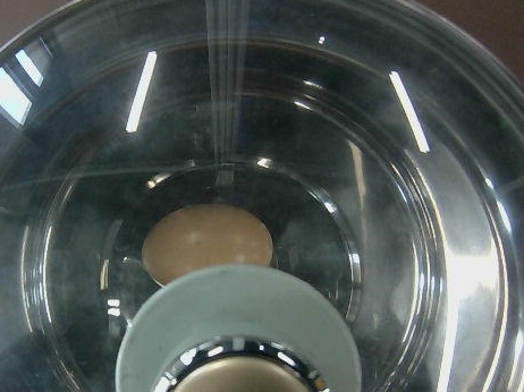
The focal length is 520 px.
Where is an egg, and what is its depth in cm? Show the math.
Pixel: (196, 237)
Edge pixels: (142, 251), (266, 228)
Apparent size = sqrt((266 - 142)^2 + (251 - 228)^2) = 126 px
True size ≈ 6.4 cm
Distance = focal length * true size / apparent size = 520 * 6.4 / 126 = 26.4 cm
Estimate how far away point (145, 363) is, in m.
0.14
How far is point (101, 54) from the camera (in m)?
0.18
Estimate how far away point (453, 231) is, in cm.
20.7
